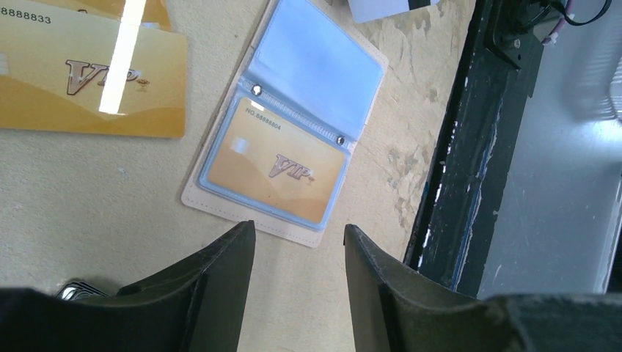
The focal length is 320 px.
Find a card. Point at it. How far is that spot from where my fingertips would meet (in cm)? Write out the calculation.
Where the fingertips would meet: at (298, 230), depth ≈ 14.8 cm
Card: at (279, 166), depth ≈ 20.3 cm
Ahead = object depth − fingertip depth = 20.3 − 14.8 = 5.5 cm
Right of the fingertips ≈ -1.5 cm
Down from the fingertips ≈ -3.2 cm
Distance = √(ahead² + right² + down²) = √(5.5² + (-1.5)² + (-3.2)²) = 6.5 cm
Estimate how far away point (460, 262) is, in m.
0.34
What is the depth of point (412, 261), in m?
0.30
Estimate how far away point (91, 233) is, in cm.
16.1
